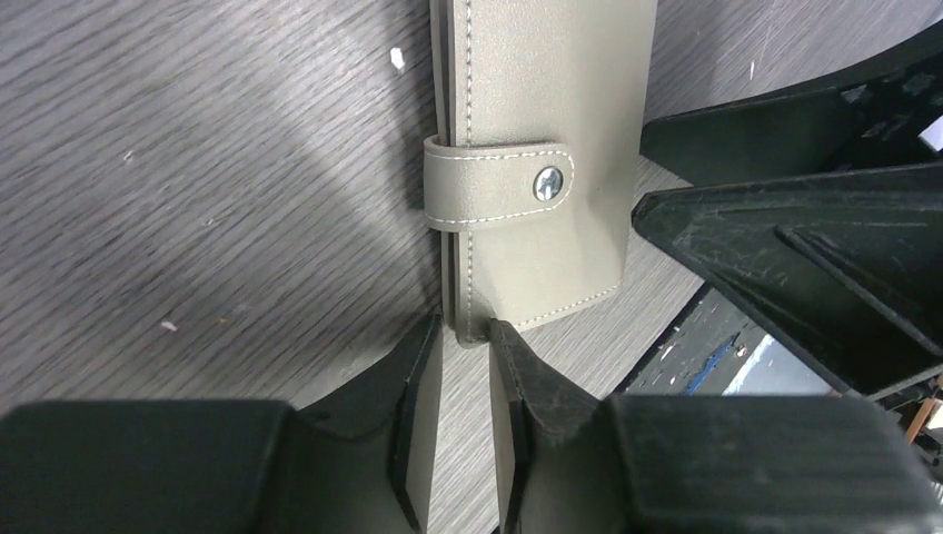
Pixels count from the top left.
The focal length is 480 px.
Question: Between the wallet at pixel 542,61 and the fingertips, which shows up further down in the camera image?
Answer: The fingertips are further down in the camera image.

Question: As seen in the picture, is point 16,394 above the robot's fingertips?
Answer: No.

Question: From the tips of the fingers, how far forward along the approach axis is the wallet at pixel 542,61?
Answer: I'd say 0.034 m.

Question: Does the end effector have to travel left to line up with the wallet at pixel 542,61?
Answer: No.

